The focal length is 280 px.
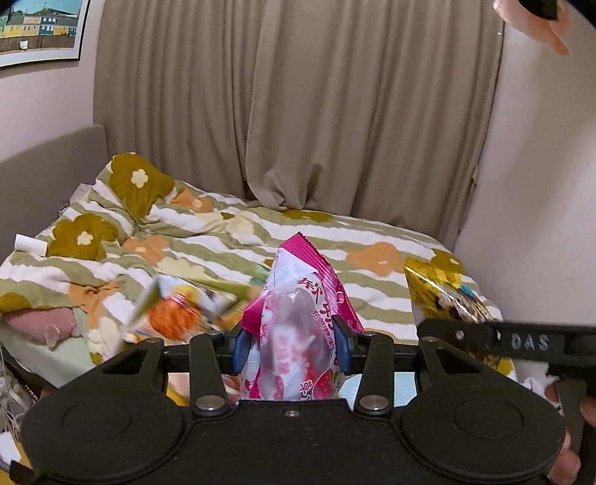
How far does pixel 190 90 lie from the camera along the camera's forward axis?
3.728ft

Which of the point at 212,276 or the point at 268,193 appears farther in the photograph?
the point at 268,193

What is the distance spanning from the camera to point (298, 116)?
115.9 centimetres

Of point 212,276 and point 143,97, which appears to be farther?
point 143,97

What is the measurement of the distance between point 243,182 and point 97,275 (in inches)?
35.98

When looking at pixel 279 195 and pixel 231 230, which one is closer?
pixel 231 230

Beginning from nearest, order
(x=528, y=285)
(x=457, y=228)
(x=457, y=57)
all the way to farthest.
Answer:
(x=528, y=285), (x=457, y=57), (x=457, y=228)

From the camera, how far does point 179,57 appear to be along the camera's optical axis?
3.353 feet

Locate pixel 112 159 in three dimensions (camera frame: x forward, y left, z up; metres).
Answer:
(0.935, 0.759, 0.417)

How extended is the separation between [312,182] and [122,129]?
43.45 inches

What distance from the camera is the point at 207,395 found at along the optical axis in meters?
0.063

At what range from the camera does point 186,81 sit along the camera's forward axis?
110.7cm

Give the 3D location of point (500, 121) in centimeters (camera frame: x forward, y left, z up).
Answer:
(99.4, -107.0, 70.5)

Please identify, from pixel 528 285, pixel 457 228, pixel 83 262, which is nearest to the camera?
pixel 83 262

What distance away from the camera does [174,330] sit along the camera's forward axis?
28.2cm

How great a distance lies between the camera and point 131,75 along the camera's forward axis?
103.9 cm

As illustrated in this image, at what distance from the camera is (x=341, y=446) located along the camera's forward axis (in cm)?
4.7

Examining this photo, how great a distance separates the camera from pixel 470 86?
0.996 meters

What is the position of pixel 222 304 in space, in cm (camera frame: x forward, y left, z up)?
(34.3, 9.0, -5.9)

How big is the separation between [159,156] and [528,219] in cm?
183.5

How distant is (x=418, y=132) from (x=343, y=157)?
1.384ft

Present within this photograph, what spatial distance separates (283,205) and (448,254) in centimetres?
85.8

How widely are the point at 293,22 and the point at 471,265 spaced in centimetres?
147.9
